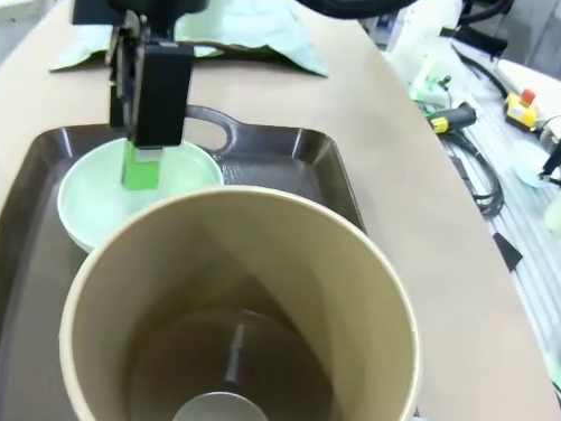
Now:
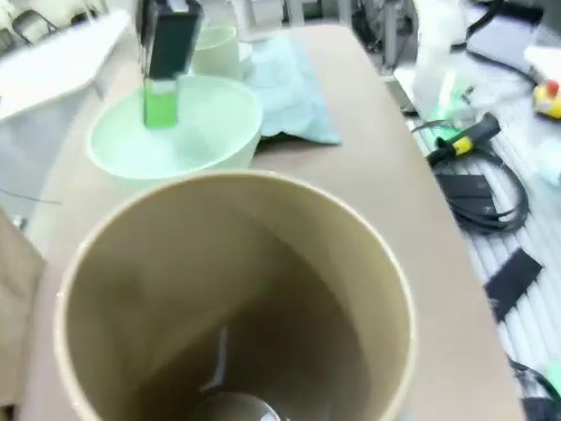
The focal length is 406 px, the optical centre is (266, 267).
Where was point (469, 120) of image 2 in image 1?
[442, 106]
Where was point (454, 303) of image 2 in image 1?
[470, 256]
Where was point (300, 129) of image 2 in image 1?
[285, 49]
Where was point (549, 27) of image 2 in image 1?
hidden
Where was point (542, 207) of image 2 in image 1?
[516, 201]
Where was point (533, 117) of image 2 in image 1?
[504, 120]
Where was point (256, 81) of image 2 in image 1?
[234, 8]
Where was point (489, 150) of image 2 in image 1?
[463, 138]
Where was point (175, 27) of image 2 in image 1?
moved
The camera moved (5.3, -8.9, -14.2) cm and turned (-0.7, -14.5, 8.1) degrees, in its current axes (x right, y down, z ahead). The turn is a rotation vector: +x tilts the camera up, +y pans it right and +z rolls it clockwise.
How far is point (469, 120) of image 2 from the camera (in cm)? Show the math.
Match in image 1: (442, 106)
Lens distortion: too large to triangulate
Depth by eye: about 81.8 cm
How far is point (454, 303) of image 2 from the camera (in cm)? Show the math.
Match in image 1: (470, 256)
Lens distortion: too large to triangulate
Depth by eye: about 43.3 cm
